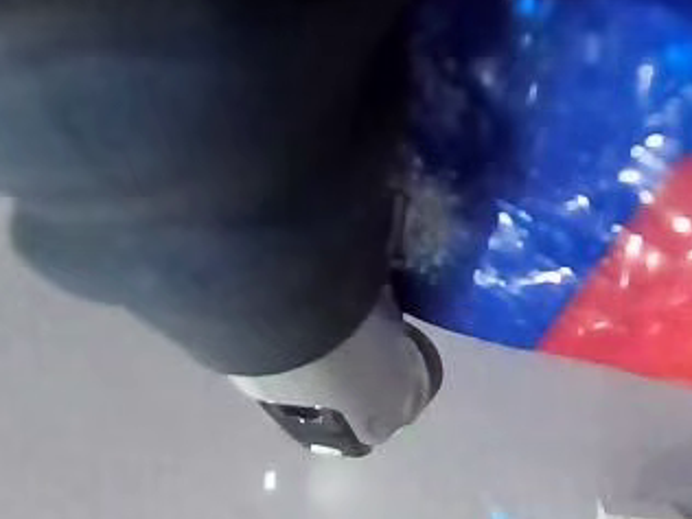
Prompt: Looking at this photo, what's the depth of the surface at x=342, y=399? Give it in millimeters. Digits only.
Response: 98

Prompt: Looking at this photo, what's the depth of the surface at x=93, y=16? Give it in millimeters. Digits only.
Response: 50

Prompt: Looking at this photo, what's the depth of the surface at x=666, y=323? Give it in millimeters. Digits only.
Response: 87

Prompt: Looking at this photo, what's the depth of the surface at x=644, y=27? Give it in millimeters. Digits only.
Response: 68

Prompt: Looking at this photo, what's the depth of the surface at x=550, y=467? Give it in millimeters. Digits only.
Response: 1120

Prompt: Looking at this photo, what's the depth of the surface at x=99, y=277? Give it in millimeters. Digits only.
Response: 73

